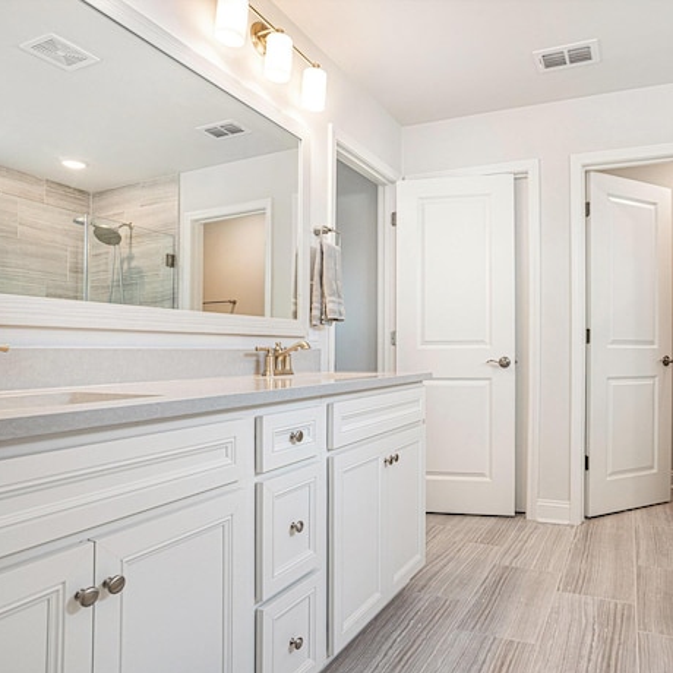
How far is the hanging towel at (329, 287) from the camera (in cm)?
248.2
